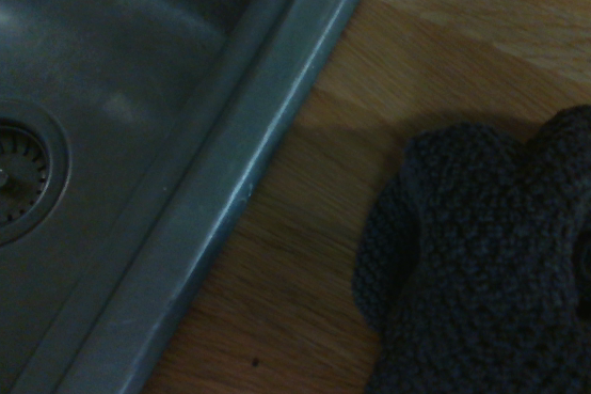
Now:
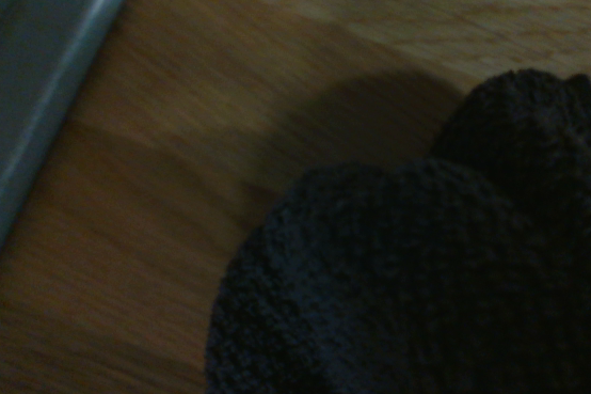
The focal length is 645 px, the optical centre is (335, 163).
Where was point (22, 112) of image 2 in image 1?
[291, 76]
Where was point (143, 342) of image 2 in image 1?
[353, 227]
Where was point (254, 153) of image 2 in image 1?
[429, 117]
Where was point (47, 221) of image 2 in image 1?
[295, 147]
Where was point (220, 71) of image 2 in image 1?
[409, 64]
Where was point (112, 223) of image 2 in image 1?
[336, 152]
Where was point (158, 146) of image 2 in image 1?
[367, 107]
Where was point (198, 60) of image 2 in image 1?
[395, 57]
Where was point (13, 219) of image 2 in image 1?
[277, 142]
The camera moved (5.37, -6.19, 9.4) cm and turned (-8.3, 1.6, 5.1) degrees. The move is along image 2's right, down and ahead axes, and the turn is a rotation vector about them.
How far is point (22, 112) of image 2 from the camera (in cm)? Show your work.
Same point in image 1: (291, 76)
Lens distortion: small
Corrected for the turn = (291, 76) rotated by (8.3, -1.6, -5.1) degrees = (259, -17)
Parallax in x = 259 - 22 = 237 px
Pixels from centre = 259 - 335 = -76 px
Depth = (focal length * move right - pixels from centre * move ahead) / parallax = (645 * 5.37 - (-76) * 9.4) / 237 = (3463.65 - (-714.4)) / 237 = 4178.05 / 237 = 17.6 cm
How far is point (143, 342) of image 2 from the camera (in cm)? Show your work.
Same point in image 1: (353, 227)
Lens distortion: small
Corrected for the turn = (353, 227) rotated by (8.3, -1.6, -5.1) degrees = (336, 132)
Parallax in y = 132 - 342 = -210 px
Pixels from centre = 132 - 163 = -31 px
Depth = (focal length * move down - pixels from centre * move ahead) / parallax = (645 * (-6.19) - (-31) * 9.4) / (-210) = (-3992.55 - (-291.4)) / (-210) = -3701.15 / (-210) = 17.6 cm
